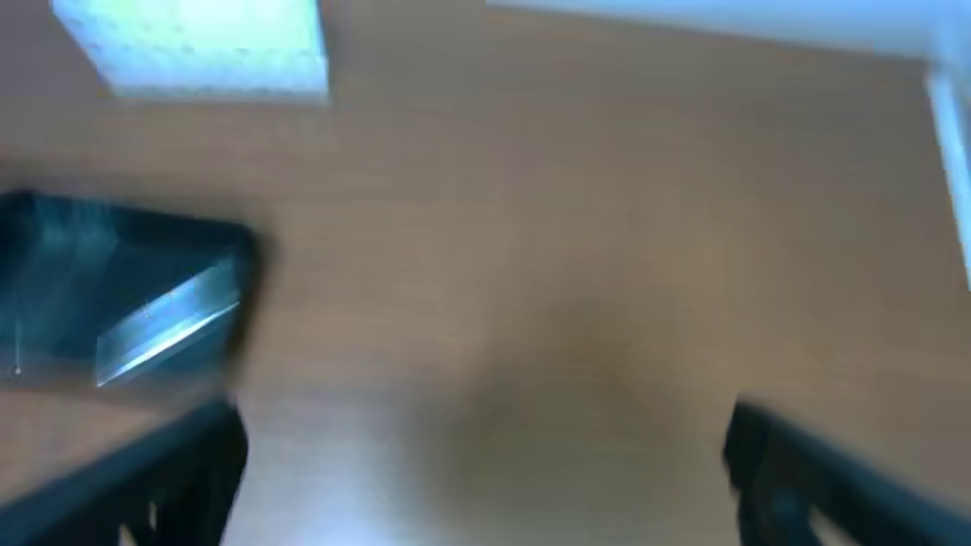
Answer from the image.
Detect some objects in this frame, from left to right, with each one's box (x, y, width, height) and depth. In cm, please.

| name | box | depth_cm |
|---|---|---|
| black tray | [0, 191, 258, 196] | 34.8 |
| white perforated box | [53, 0, 275, 99] | 40.9 |

